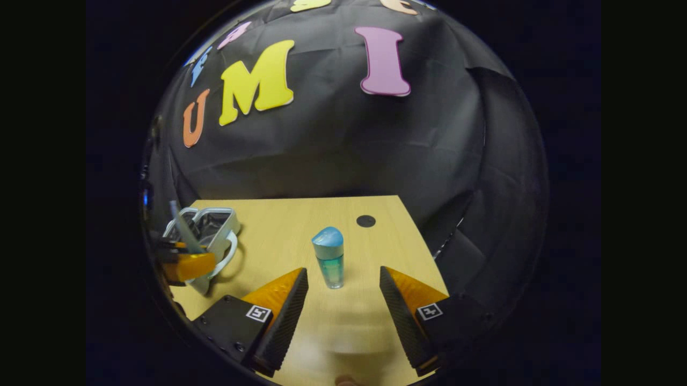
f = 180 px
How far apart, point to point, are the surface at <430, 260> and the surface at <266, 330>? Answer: I'd say 41.0cm.
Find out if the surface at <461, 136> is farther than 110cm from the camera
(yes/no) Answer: no
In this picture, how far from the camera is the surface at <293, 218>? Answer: It's roughly 55.7cm from the lens.
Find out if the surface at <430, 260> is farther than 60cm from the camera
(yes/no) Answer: no
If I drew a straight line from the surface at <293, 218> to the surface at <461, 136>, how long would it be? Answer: Close to 71.4cm.
